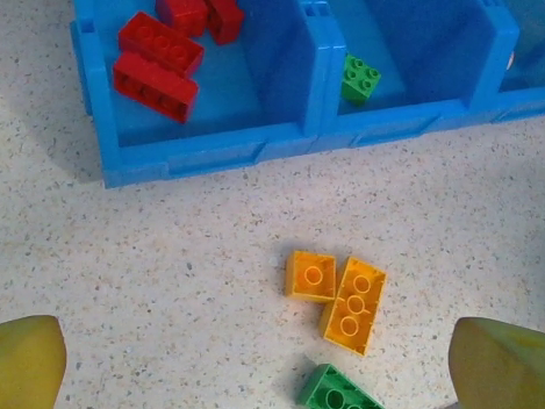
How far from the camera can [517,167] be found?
447mm

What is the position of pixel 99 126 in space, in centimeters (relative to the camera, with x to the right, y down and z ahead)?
(-10.2, -4.6, 25.9)

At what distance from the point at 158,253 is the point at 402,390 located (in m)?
0.202

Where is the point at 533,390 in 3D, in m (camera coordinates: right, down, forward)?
(0.039, 0.028, 0.071)

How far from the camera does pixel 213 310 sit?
321 millimetres

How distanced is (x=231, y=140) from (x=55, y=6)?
0.214 m

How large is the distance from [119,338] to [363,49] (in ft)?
1.116

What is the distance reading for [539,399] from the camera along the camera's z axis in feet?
0.228

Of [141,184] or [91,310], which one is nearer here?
[91,310]

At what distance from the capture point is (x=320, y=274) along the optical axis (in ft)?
1.082

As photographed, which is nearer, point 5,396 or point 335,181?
point 5,396

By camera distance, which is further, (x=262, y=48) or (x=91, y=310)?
(x=262, y=48)

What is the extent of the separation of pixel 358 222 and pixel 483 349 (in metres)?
0.296

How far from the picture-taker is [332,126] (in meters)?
0.328

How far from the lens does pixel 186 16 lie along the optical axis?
36.5cm

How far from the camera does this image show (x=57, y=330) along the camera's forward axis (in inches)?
3.56

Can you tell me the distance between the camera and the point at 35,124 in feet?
1.085

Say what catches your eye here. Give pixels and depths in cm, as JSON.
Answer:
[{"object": "tray", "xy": [214, 160], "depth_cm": 31.8}]
